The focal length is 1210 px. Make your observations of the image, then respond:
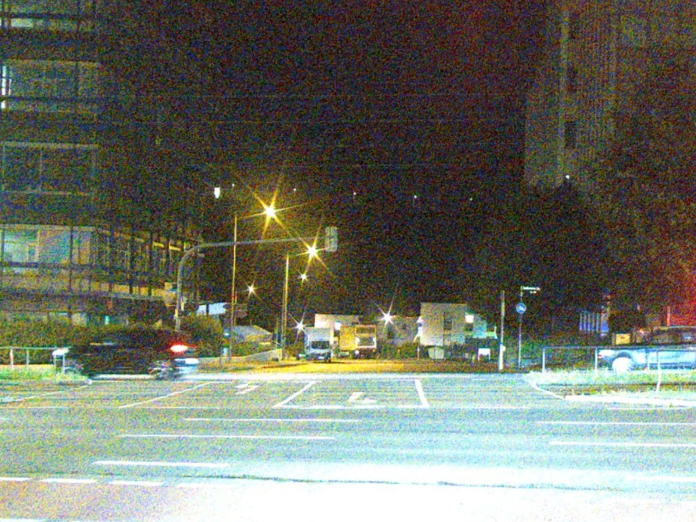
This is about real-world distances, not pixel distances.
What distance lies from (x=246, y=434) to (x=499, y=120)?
15213 millimetres

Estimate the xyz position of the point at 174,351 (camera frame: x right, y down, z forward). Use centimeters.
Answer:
(-529, 266, 3796)

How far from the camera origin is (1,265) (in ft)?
199

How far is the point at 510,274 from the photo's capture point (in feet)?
193

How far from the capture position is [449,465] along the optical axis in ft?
45.5

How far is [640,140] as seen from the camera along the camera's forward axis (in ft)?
172

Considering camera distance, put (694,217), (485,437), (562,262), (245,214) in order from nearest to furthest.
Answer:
(485,437), (694,217), (562,262), (245,214)

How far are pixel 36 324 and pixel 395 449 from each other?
4315 cm

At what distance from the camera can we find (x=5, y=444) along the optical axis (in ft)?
54.1

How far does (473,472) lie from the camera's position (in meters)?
13.3

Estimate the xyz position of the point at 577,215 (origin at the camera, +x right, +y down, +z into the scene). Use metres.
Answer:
(11.22, -2.15, 58.50)

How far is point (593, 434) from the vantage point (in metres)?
17.8

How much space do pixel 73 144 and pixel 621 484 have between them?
5151 cm

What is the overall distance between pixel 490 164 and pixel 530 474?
1853cm

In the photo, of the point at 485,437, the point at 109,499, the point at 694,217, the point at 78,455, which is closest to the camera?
the point at 109,499

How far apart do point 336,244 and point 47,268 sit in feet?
51.4

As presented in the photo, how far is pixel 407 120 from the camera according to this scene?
3138cm

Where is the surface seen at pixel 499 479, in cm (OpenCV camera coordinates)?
(161, 221, 1267)

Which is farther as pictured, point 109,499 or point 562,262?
point 562,262

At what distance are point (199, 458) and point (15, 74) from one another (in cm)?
5180

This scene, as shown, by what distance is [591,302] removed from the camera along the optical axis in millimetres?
59238

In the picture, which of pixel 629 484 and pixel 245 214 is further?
pixel 245 214
